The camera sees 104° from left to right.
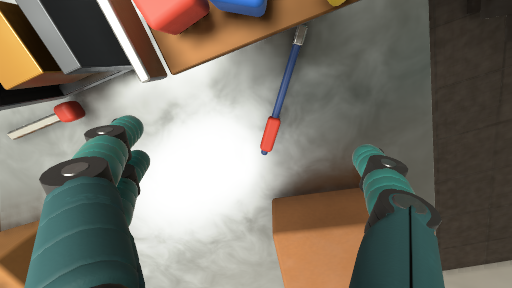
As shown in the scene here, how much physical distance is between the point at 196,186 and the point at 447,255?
203.9cm

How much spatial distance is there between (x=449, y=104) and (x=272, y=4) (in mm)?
1388

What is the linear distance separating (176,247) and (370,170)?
40.9 centimetres

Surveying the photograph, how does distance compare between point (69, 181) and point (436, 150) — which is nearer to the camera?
point (69, 181)

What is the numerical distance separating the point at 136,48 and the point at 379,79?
0.873ft

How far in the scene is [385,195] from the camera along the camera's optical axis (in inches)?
3.16

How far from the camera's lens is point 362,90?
0.857ft

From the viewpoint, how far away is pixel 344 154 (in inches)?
11.71

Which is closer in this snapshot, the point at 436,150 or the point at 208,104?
the point at 208,104

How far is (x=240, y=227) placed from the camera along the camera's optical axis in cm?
36.5

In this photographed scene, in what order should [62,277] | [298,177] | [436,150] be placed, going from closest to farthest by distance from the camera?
1. [62,277]
2. [298,177]
3. [436,150]

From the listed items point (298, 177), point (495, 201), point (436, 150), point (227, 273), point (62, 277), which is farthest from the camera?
point (495, 201)

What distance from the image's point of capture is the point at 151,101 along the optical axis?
284mm

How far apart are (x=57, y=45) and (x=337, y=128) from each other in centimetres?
31.2

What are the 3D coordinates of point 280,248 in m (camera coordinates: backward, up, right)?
(-0.269, -0.140, 0.033)

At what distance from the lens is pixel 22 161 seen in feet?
1.105

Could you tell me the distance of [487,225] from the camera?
4.446 ft

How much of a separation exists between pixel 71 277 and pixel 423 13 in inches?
13.31

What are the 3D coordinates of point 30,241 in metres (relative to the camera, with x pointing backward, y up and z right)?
(-0.330, -0.161, -0.371)

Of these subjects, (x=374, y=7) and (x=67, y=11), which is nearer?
(x=67, y=11)

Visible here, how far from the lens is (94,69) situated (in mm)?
198

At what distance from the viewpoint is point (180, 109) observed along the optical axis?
28.6 centimetres

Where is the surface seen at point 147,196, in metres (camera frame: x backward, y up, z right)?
(-0.350, -0.092, -0.189)
